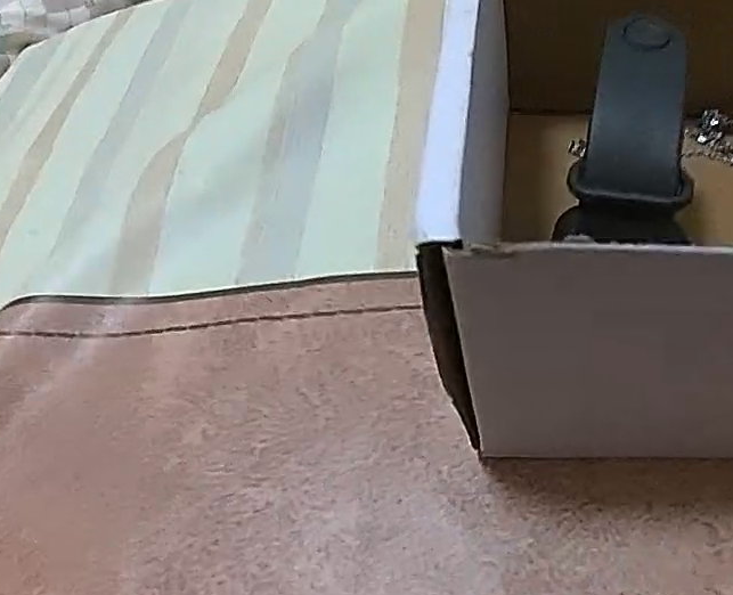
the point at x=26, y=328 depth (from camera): 20.2 cm.
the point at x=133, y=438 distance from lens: 16.9 cm.
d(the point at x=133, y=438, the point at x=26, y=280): 8.6 cm.
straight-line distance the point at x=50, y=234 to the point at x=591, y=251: 20.2 cm.
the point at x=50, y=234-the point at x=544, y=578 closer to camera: The point at x=544, y=578.
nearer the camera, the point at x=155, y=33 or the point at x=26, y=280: The point at x=26, y=280.
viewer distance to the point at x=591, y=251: 8.6 cm.
